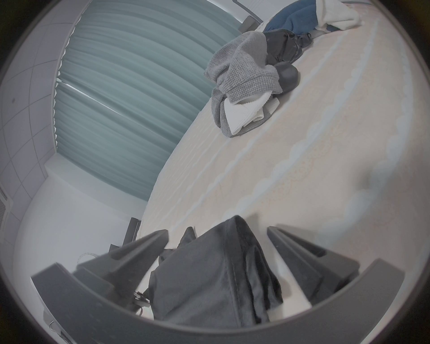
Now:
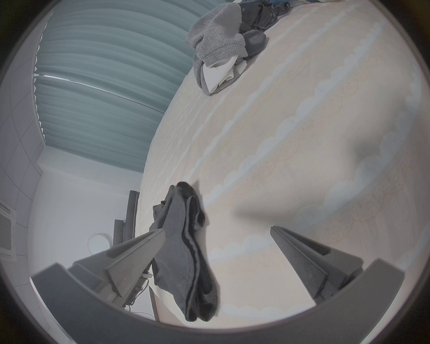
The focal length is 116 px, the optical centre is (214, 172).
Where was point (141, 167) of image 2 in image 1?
[147, 196]
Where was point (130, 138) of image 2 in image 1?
[139, 165]
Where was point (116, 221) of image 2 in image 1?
[112, 246]
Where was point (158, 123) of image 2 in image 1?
[168, 155]
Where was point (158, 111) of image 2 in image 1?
[170, 143]
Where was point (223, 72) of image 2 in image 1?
[252, 110]
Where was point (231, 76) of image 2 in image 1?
[261, 116]
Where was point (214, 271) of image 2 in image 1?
out of view
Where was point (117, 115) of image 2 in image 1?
[129, 141]
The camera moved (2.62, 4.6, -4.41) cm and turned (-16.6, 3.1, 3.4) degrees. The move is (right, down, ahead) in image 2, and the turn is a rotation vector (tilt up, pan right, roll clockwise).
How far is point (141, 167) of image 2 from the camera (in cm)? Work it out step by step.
In image 1: (147, 196)
Lens distortion: too large to triangulate
Depth ≈ 221.1 cm
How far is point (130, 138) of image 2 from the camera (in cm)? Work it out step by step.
In image 1: (139, 165)
Lens distortion: too large to triangulate
Depth ≈ 157.7 cm
